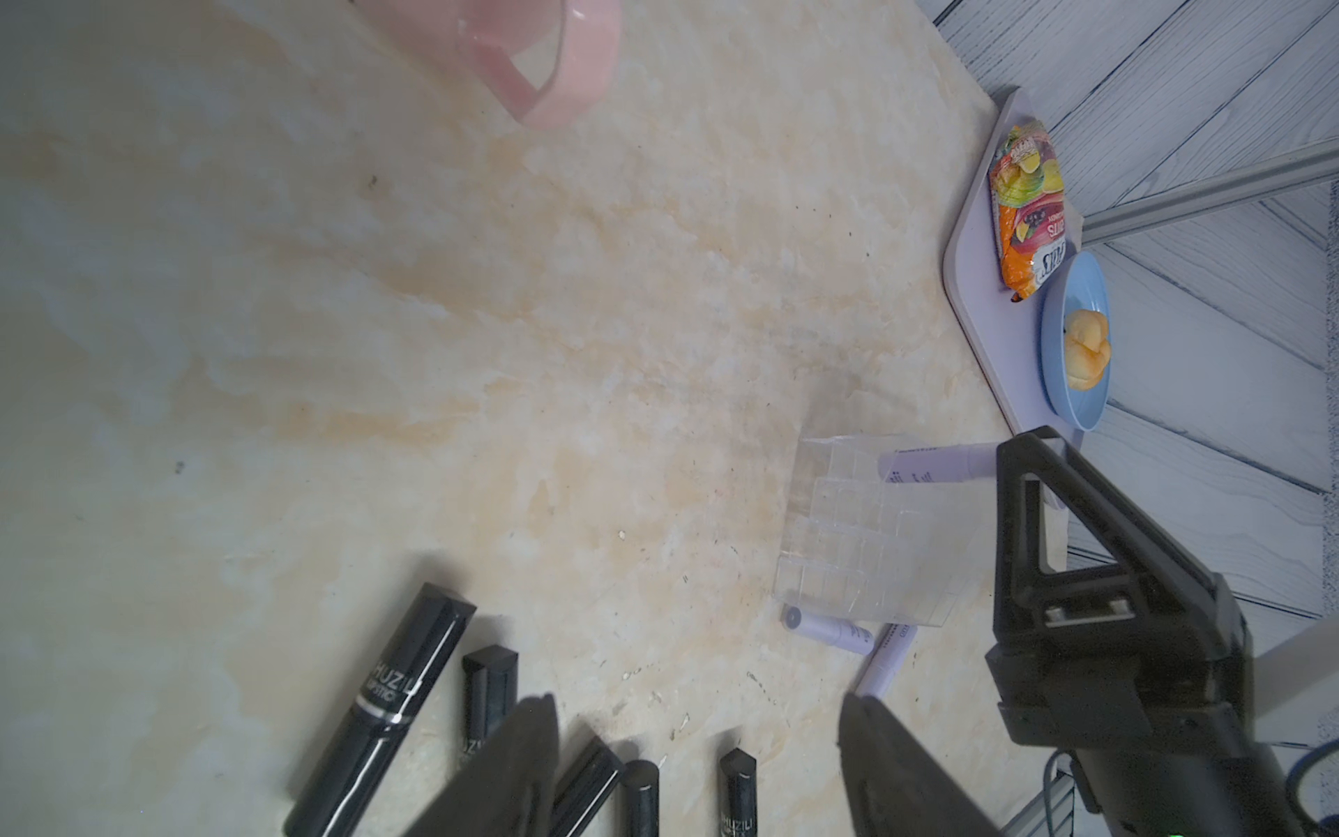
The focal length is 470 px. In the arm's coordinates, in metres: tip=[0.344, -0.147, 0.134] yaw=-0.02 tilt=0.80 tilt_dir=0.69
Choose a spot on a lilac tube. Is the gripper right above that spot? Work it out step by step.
Lilac tube: pixel (895, 643)
Where the gripper would land: (504, 583)
Offset right in the image ≈ 0.282 m
Offset up in the image ≈ -0.087 m
Image right, in the arm's axes = (cos(yaw), sin(yaw)) = (cos(-0.02), sin(-0.02)) = (1.000, -0.020)
Image up, in the arm's axes = (-sin(yaw), cos(yaw)) = (0.020, 1.000)
Move = offset right * image right + offset up * image up = 0.282 * (1.000, -0.020) + (-0.087) * (0.020, 1.000) = (0.280, -0.093) m
Target = tip + move = (0.344, -0.147) + (0.280, -0.093) = (0.624, -0.240) m
Distance to move = sqrt(0.280^2 + (-0.093)^2) = 0.295 m
Lined up (within 0.02 m)? 0.295 >= 0.02, so no
